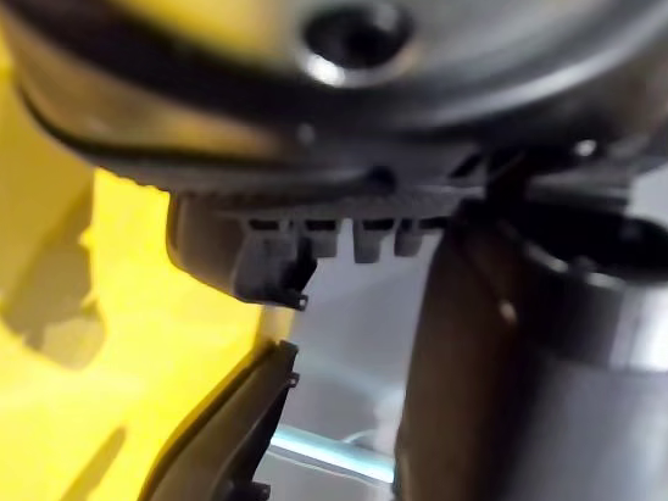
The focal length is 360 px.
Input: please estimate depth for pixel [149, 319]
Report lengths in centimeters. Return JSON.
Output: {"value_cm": 16}
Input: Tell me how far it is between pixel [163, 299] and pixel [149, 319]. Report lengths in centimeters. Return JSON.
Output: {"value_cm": 1}
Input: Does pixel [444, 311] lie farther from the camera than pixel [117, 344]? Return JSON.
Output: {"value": false}
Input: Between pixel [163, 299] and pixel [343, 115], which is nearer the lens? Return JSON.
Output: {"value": "pixel [343, 115]"}
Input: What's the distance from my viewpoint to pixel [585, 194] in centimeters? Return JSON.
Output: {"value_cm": 5}
